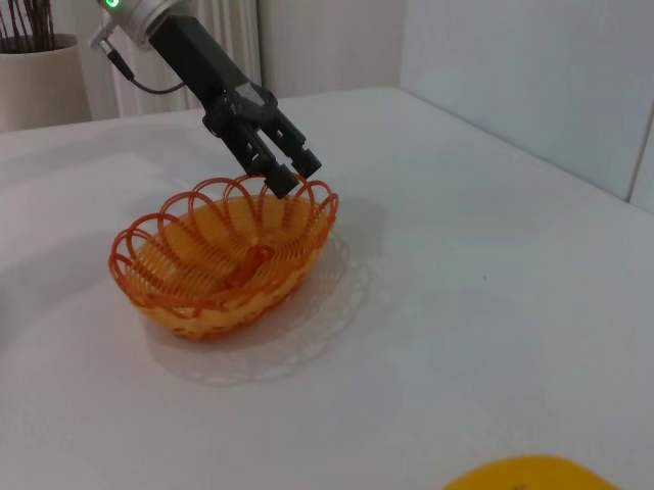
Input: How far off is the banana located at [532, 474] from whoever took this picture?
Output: The z-distance from the camera to the banana located at [532, 474] is 24.6cm.
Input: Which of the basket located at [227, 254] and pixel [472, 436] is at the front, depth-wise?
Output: Out of the basket located at [227, 254] and pixel [472, 436], closest to the camera is pixel [472, 436].
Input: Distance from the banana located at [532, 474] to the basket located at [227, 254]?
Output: The vector from the basket located at [227, 254] to the banana located at [532, 474] has a length of 26.4cm.
